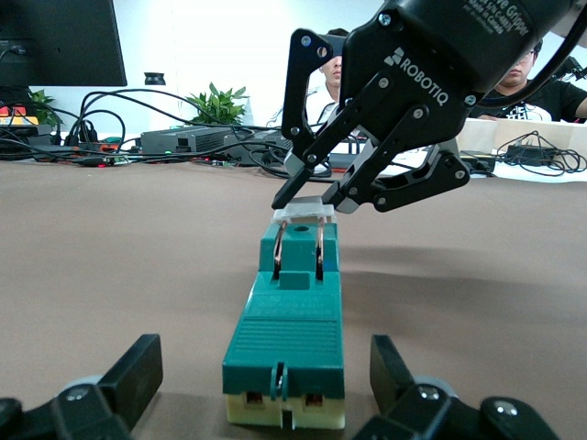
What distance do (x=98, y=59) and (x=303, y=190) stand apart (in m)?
0.599

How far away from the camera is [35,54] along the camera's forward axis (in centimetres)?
77.4

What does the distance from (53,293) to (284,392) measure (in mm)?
179

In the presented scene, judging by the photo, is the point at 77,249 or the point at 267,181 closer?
the point at 77,249

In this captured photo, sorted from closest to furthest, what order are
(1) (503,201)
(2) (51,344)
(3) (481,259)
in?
1. (2) (51,344)
2. (3) (481,259)
3. (1) (503,201)

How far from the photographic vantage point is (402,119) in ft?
0.655

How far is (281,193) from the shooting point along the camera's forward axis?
23.7 centimetres

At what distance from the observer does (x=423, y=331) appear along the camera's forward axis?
19.2 centimetres

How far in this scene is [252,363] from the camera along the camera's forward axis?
0.127 m

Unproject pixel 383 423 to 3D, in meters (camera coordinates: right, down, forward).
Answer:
(0.021, 0.049, 0.086)

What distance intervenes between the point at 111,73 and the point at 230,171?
16.11 inches

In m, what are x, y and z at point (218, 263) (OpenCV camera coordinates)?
(-0.058, 0.030, 0.269)

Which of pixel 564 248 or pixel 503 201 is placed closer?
pixel 564 248

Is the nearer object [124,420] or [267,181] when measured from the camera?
[124,420]

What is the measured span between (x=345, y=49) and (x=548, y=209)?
378mm

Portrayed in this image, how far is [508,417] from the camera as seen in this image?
93 mm

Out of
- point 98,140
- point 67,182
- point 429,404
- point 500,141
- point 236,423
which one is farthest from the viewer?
point 500,141

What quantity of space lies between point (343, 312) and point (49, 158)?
0.736m

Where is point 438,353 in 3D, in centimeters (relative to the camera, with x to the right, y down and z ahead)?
(7.1, 6.4, 17.5)

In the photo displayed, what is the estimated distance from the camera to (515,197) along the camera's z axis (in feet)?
1.612

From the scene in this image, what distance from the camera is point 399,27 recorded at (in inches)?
7.17

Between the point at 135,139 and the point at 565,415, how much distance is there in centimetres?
88.3

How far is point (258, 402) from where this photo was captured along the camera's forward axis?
0.428ft
